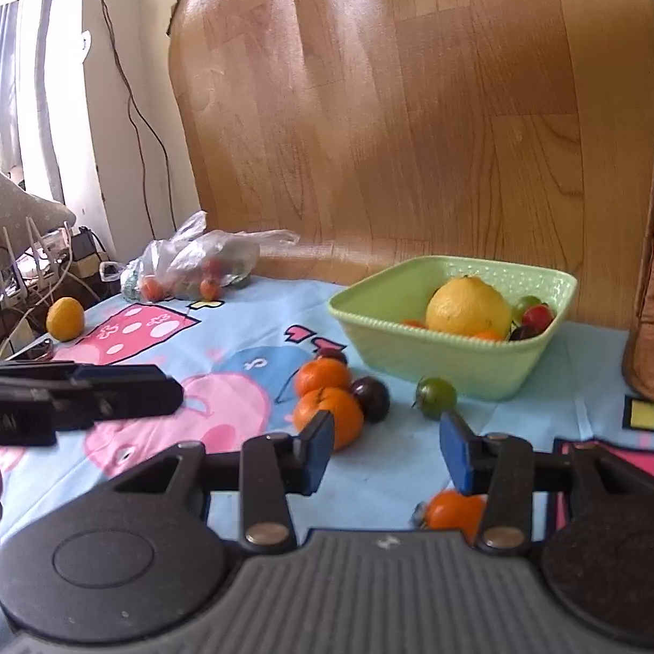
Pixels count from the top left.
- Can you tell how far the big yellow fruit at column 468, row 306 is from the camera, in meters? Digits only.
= 0.283
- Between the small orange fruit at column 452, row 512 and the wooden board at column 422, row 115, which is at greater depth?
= wooden board
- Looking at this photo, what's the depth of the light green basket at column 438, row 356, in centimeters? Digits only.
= 25.3
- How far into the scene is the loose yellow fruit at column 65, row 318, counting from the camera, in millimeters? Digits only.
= 433
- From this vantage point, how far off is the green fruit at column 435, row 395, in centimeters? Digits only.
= 24.1
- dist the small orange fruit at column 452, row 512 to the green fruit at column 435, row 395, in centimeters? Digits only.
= 9.2
